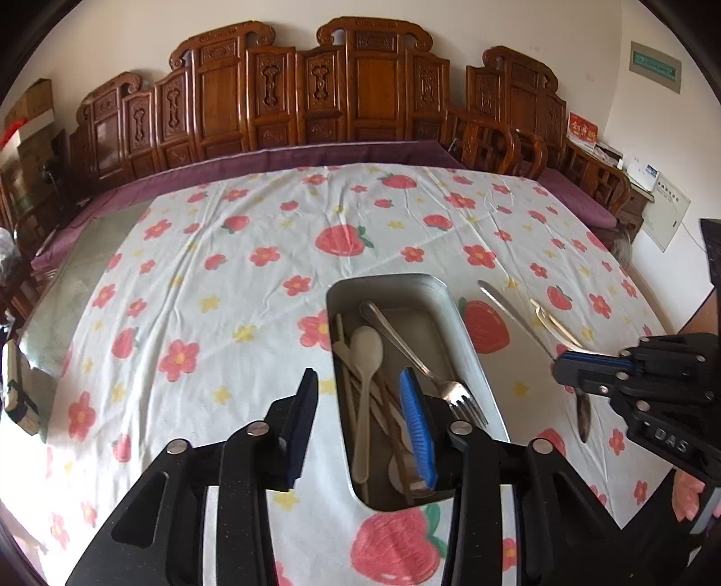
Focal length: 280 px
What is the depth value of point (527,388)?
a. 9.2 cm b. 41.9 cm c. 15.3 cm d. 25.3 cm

d

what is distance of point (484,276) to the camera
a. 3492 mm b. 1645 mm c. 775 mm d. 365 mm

d

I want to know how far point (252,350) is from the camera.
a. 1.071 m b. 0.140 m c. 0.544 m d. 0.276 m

d

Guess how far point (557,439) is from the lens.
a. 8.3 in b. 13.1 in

a

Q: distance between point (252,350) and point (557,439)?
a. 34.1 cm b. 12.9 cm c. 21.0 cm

a

